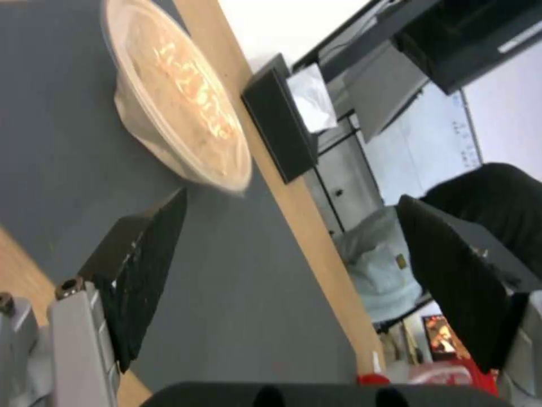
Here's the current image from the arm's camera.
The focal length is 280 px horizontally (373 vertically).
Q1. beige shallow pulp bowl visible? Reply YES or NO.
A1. YES

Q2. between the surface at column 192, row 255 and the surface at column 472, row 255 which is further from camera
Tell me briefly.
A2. The surface at column 192, row 255.

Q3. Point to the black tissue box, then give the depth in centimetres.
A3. column 280, row 133, 60.9 centimetres

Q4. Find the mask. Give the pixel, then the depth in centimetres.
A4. I can't see the mask here.

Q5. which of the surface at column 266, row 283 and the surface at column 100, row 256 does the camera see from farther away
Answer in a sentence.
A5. I think the surface at column 266, row 283.

